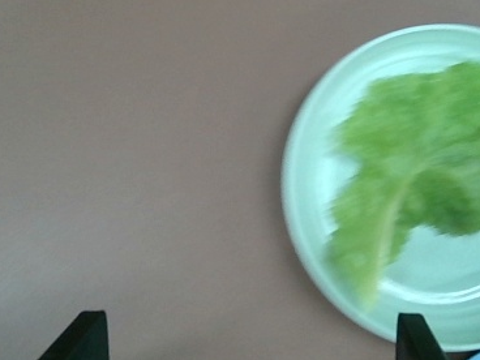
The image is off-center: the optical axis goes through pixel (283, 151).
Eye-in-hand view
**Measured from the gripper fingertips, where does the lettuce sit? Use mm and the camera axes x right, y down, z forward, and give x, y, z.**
[114, -58, 140]

